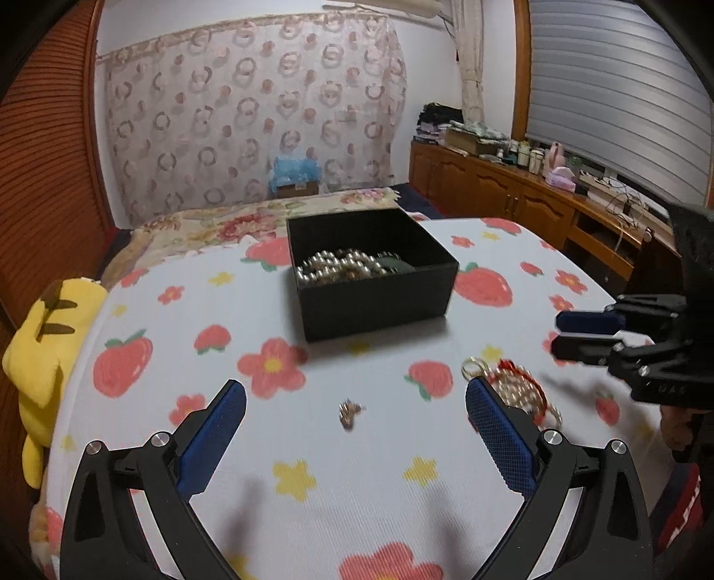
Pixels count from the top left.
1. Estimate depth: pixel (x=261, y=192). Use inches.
74.4 in.
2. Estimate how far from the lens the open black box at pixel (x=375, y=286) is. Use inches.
7.7 in.
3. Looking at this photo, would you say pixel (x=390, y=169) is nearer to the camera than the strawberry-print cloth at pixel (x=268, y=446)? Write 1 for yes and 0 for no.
0
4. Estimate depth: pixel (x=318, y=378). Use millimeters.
192 mm.
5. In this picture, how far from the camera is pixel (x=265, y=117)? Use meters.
1.556 m.
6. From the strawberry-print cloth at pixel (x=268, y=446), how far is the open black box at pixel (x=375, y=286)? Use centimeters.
13.2 cm.
